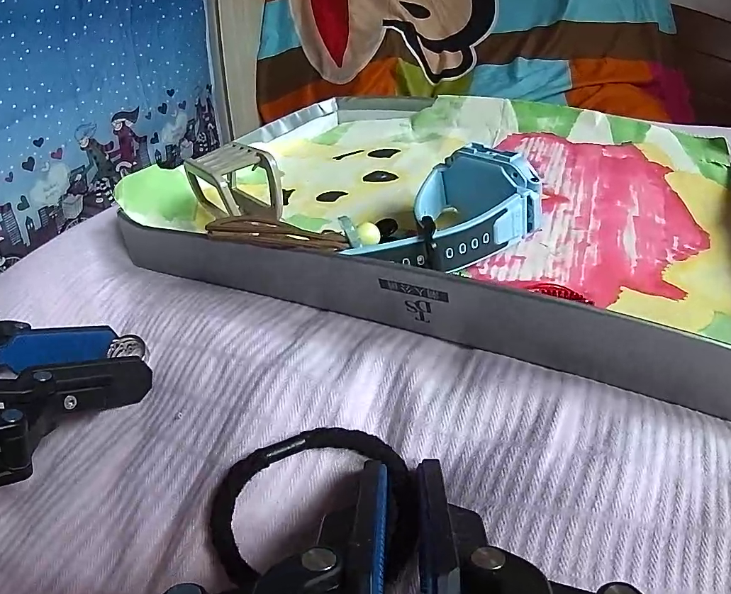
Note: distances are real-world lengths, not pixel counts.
How far is it from the spot at pixel (140, 243) over to the spot at pixel (381, 307)?
I get 13.7 centimeters.
Along the viewing direction, how far away is the spot at pixel (140, 243)?
The depth is 20.5 centimeters.
From where this photo was taken, how far away is the spot at pixel (96, 127)?
It's 75.5 centimeters away.
Camera distance of the spot at pixel (357, 230)?
I'd estimate 17.7 centimeters.
Say the depth of the spot at pixel (646, 483).
Somewhere near 8.9 centimeters.
